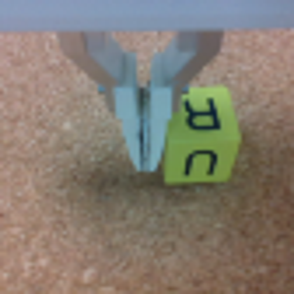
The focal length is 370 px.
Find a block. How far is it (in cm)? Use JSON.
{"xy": [204, 138], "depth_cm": 16.1}
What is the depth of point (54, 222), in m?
0.20
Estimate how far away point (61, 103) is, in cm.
24.6
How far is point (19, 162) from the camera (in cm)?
22.3
